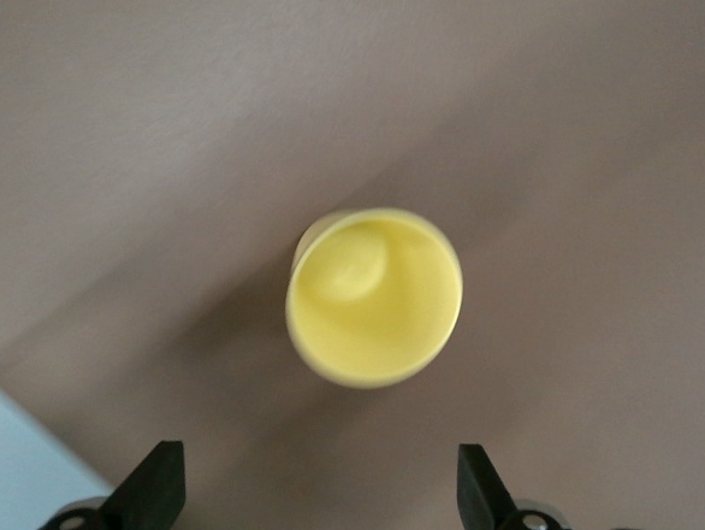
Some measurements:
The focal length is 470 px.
Query: Which of these two is further from the camera: the point at 345,134, the point at 639,289? Return JSON.
Result: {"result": "point at 639,289"}
Query: i need the depth for the point at 383,166
Use meters. Return JSON.
Result: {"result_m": 0.271}
Query: Is the point at 446,357 or is the point at 154,140 the farther one from the camera? Return JSON.
Result: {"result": "point at 446,357"}
Query: In three-dimensional space, how far apart are the point at 634,92 and the point at 383,166 in meters? Return JSON.
Result: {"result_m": 0.170}
Query: Compute the depth of the point at 634,92 in camera coordinates. Use meters. Return JSON.
Result: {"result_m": 0.293}
Query: How far away from the viewer does the point at 566,162 sit in meters? Return JSON.
Result: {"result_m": 0.294}
